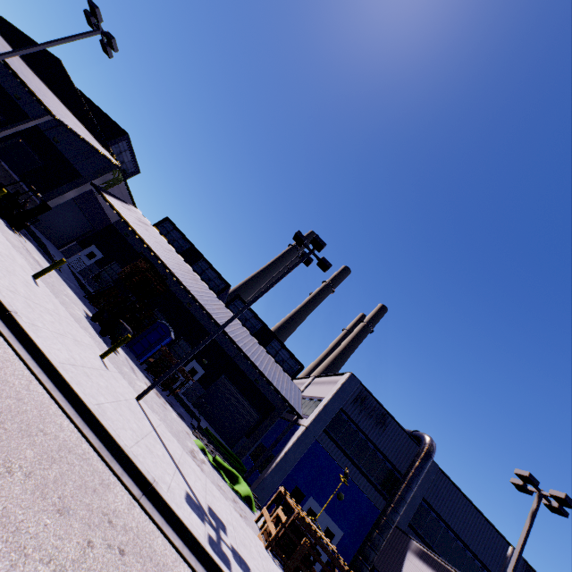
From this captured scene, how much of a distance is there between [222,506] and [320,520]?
11460 millimetres

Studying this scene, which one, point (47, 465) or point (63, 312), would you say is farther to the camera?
point (63, 312)

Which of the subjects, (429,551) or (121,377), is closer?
(121,377)

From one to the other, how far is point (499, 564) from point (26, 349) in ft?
97.3

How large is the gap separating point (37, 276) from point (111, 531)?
10250mm

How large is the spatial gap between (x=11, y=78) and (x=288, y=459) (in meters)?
36.5

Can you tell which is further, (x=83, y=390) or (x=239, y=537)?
(x=239, y=537)

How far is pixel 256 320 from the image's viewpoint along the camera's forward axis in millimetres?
31344

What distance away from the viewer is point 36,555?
3.03 metres

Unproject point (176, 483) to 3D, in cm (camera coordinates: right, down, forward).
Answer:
(-284, 513, 741)

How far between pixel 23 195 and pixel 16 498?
21.8 metres

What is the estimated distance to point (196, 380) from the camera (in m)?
25.0

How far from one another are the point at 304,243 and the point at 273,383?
449 inches

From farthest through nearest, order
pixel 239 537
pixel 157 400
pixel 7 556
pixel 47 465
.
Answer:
pixel 157 400
pixel 239 537
pixel 47 465
pixel 7 556

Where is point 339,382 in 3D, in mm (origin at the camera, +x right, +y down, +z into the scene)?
(3948, 7133, 21234)

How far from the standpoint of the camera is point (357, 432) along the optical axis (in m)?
19.9

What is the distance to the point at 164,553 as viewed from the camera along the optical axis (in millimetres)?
5113

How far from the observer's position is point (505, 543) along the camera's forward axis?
19.9 meters

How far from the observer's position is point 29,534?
3.16m

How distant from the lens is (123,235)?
27.6 meters

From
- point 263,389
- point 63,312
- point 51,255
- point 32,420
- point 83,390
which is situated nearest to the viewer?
point 32,420

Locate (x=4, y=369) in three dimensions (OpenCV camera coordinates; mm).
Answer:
(-5060, 1504, 5148)

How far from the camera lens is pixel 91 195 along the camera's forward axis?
921 inches
